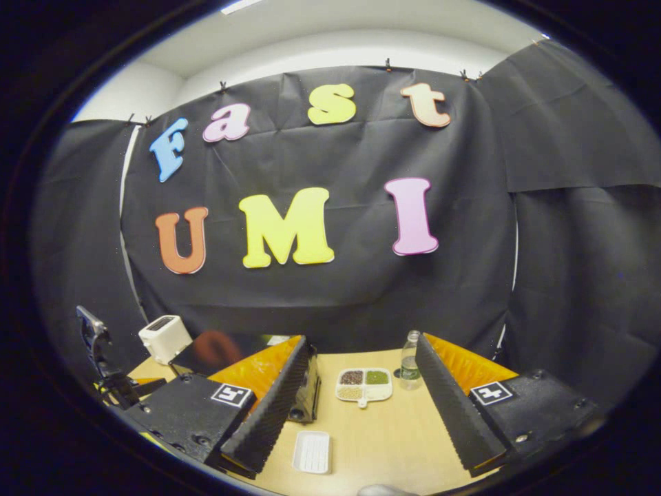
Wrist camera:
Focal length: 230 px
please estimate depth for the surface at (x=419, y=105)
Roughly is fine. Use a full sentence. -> The picture puts the surface at (x=419, y=105) at a depth of 28 in.
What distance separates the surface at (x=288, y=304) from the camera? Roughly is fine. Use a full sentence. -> The distance from the camera to the surface at (x=288, y=304) is 32 in.
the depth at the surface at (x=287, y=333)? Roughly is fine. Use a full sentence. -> In this image, the depth of the surface at (x=287, y=333) is roughly 32 in.
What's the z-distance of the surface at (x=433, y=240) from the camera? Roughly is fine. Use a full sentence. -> From the lens, the surface at (x=433, y=240) is about 29 in away.
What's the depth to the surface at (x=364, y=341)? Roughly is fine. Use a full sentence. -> Judging by eye, the surface at (x=364, y=341) is 31 in from the camera.
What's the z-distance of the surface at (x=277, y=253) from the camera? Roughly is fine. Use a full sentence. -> Judging by eye, the surface at (x=277, y=253) is 32 in from the camera.
